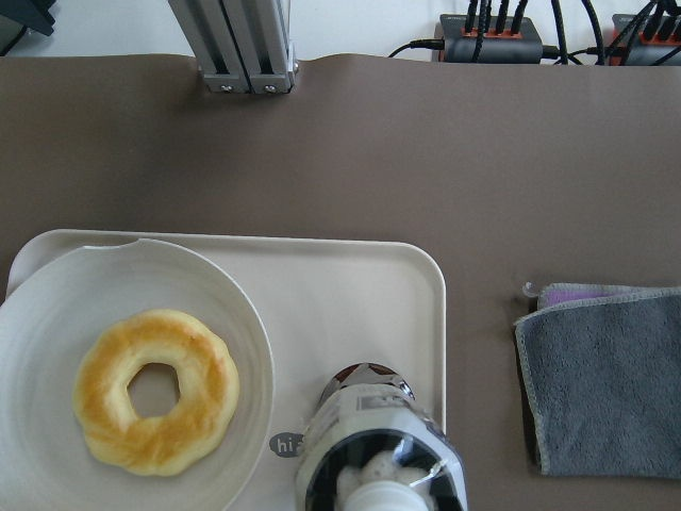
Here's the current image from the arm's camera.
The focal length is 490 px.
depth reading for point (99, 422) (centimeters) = 31
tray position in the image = (350, 287)
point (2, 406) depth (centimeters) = 33
